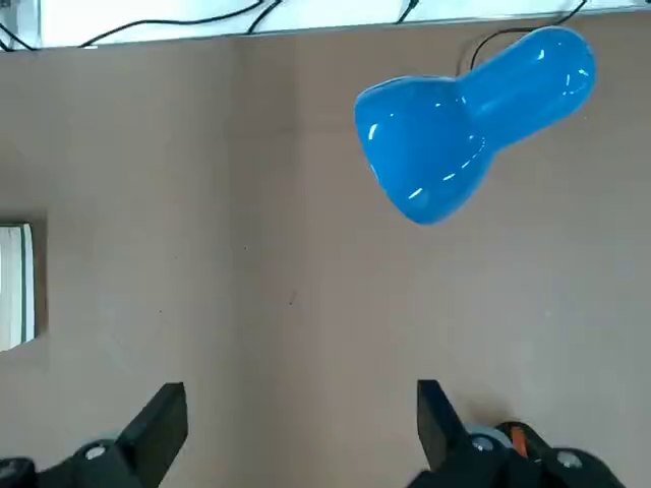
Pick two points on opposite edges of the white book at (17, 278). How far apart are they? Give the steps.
True size ~ 16.8 cm
Endpoints: (17, 225), (17, 345)
Size in pixels = 345 - 225 = 120 px
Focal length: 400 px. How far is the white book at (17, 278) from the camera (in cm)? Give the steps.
Distance from the camera = focal length * true size / size in pixels = 400 * 16.8 / 120 = 56.0 cm
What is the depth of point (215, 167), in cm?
55.8
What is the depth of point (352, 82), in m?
0.551
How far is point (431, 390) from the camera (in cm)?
12.6
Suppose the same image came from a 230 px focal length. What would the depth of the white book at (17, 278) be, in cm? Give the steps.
Distance from the camera = focal length * true size / size in pixels = 230 * 16.8 / 120 = 32.2 cm
